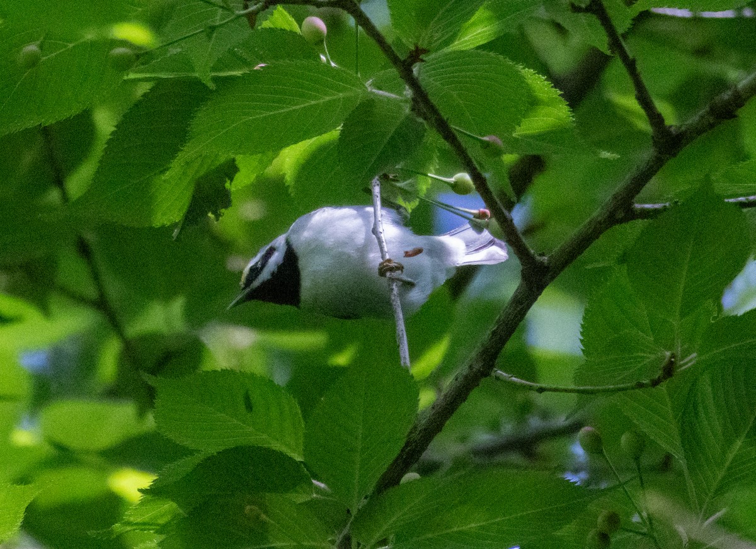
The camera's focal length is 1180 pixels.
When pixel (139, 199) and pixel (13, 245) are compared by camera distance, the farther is pixel (13, 245).
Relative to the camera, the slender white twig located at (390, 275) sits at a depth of 52.9 centimetres.
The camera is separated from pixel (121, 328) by 60.0 centimetres.
